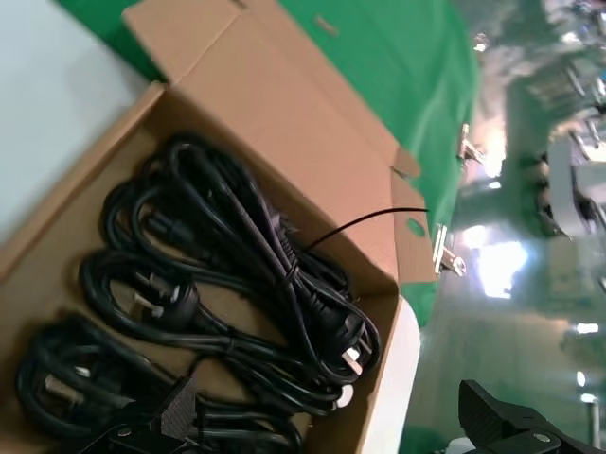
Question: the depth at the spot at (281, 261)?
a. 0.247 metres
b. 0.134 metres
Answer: a. 0.247 metres

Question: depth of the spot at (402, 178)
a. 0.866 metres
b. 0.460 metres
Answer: b. 0.460 metres

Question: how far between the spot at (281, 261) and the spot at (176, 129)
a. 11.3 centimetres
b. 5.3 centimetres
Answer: a. 11.3 centimetres

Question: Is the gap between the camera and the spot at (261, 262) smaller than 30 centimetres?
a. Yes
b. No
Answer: a. Yes

